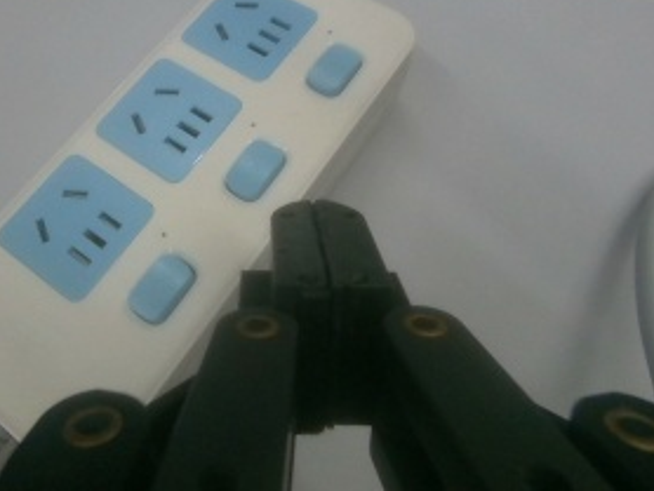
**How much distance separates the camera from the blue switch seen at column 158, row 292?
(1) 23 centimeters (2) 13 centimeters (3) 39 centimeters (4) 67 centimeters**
2

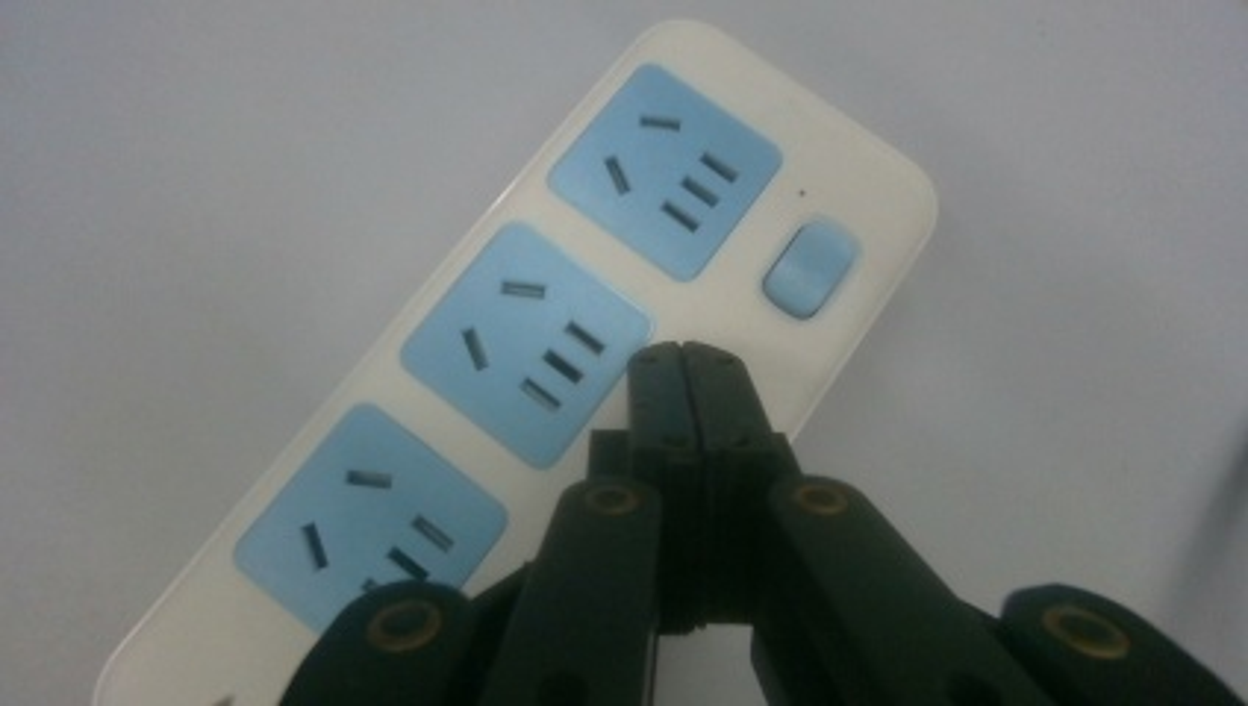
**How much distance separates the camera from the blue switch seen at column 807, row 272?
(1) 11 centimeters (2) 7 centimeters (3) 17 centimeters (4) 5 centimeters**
1

